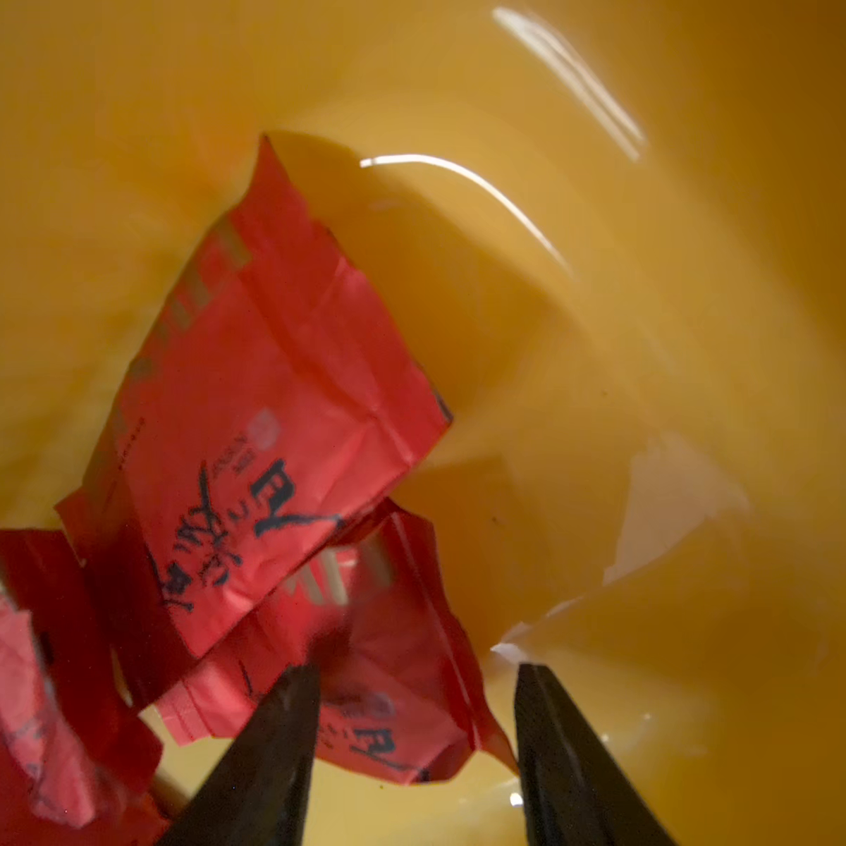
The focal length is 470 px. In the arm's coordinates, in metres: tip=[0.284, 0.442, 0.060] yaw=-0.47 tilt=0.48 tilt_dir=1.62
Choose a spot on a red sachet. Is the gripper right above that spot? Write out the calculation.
Red sachet: pixel (356, 615)
Spot straight below the gripper: (423, 693)
Error right in the image: about -0.013 m
Error up in the image: about 0.016 m
Image right, in the arm's axes = (cos(yaw), sin(yaw)) = (cos(-0.47), sin(-0.47)) = (0.892, -0.453)
Image up, in the arm's axes = (-sin(yaw), cos(yaw)) = (0.453, 0.892)
Move = error right * image right + error up * image up = -0.013 * (0.892, -0.453) + 0.016 * (0.453, 0.892) = (-0.004, 0.020) m
New position = tip + move = (0.284, 0.442) + (-0.004, 0.020) = (0.280, 0.462) m
Length of the move = sqrt((-0.004)^2 + 0.020^2) = 0.02040 m
Lined up (within 0.02 m)? 0.02040 >= 0.02, so no
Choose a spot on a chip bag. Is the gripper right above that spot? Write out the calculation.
Chip bag: pixel (83, 747)
Spot straight below the gripper: (423, 693)
Error right in the image: about -0.060 m
Error up in the image: about -0.007 m
Image right, in the arm's axes = (cos(yaw), sin(yaw)) = (cos(-0.47), sin(-0.47)) = (0.892, -0.453)
Image up, in the arm's axes = (-sin(yaw), cos(yaw)) = (0.453, 0.892)
Move = error right * image right + error up * image up = -0.060 * (0.892, -0.453) + (-0.007) * (0.453, 0.892) = (-0.057, 0.021) m
New position = tip + move = (0.284, 0.442) + (-0.057, 0.021) = (0.227, 0.463) m
Length of the move = sqrt((-0.057)^2 + 0.021^2) = 0.061 m
Lined up (within 0.02 m)? 0.061 >= 0.02, so no
